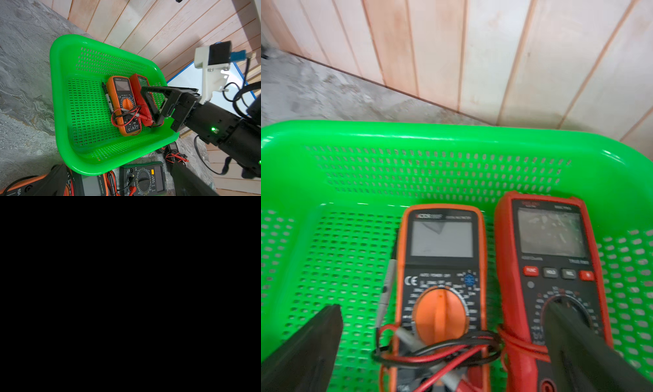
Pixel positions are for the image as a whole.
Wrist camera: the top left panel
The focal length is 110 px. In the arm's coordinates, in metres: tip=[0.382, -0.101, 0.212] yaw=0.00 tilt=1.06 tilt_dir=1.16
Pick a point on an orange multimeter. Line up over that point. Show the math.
Orange multimeter: at (122, 103)
Spot straight below the gripper: (80, 166)
Offset right in the image ≈ 0.113 m
Offset up in the image ≈ 0.146 m
Image right, in the arm's axes = (cos(yaw), sin(yaw)) = (cos(0.00), sin(0.00)) = (1.000, 0.000)
Image up, in the arm's axes = (-sin(yaw), cos(yaw)) = (0.000, 1.000)
Move = offset right * image right + offset up * image up = 0.113 * (1.000, 0.000) + 0.146 * (0.000, 1.000) = (0.113, 0.146) m
New position = tip + move = (0.382, -0.101) + (0.113, 0.146) = (0.495, 0.045) m
Length of the move = sqrt(0.113^2 + 0.146^2) = 0.185 m
Lined up before moving (within 0.02 m)? 0.185 >= 0.02, so no
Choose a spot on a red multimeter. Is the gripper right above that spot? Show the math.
Red multimeter: at (137, 84)
Spot straight below the gripper: (80, 166)
Offset right in the image ≈ 0.167 m
Offset up in the image ≈ 0.224 m
Image right, in the arm's axes = (cos(yaw), sin(yaw)) = (cos(0.00), sin(0.00)) = (1.000, 0.000)
Image up, in the arm's axes = (-sin(yaw), cos(yaw)) = (0.000, 1.000)
Move = offset right * image right + offset up * image up = 0.167 * (1.000, 0.000) + 0.224 * (0.000, 1.000) = (0.167, 0.224) m
New position = tip + move = (0.382, -0.101) + (0.167, 0.224) = (0.549, 0.123) m
Length of the move = sqrt(0.167^2 + 0.224^2) = 0.279 m
Lined up (within 0.02 m)? 0.279 >= 0.02, so no
